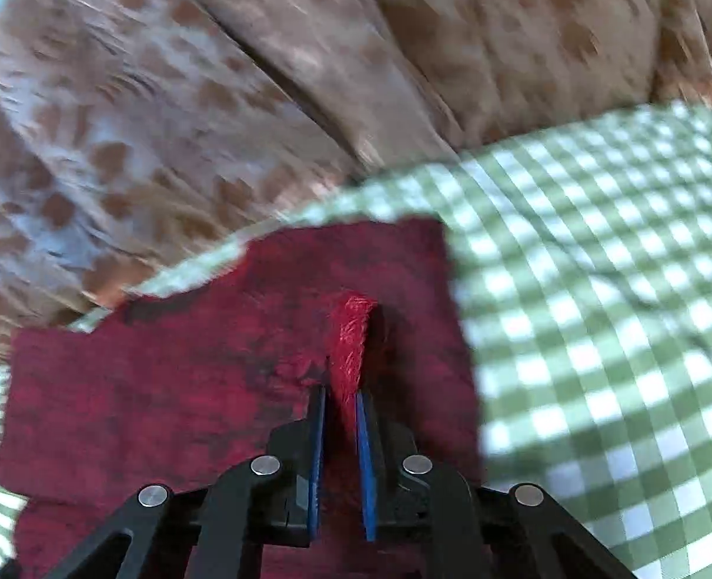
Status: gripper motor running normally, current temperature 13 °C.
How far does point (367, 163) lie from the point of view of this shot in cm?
31.2
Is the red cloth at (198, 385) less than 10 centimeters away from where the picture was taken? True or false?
false
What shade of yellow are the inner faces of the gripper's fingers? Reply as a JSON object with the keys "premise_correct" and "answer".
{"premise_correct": false, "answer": "The inner faces of the gripper's fingers are blue, not yellow."}
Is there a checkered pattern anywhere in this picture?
Yes, there is a checkered fabric under the other cloth.
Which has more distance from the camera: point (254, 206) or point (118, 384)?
point (254, 206)
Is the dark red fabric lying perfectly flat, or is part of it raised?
Part of it is raised in a pinched fold between the gripper's fingers.
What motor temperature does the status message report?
13 °C
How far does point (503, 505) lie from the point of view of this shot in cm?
6.5
